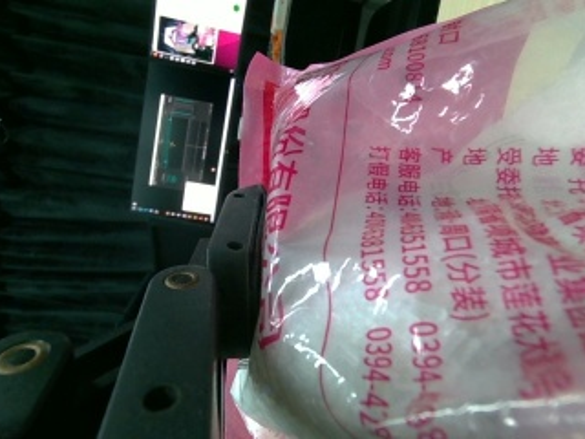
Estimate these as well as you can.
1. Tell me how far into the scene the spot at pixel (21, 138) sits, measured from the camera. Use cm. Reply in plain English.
The spot at pixel (21, 138) appears at a camera distance of 199.1 cm.
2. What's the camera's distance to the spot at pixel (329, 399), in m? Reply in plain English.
Measured from the camera, the spot at pixel (329, 399) is 0.072 m away.
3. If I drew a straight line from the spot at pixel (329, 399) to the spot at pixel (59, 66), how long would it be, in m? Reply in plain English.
The distance of the spot at pixel (329, 399) from the spot at pixel (59, 66) is about 2.336 m.
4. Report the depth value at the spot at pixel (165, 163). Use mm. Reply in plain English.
The spot at pixel (165, 163) appears at a camera distance of 1704 mm.
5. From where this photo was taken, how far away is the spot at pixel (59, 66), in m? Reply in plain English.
Seen from the camera, the spot at pixel (59, 66) lies at a depth of 1.944 m.
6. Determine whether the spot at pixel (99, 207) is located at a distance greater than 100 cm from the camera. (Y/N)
Y
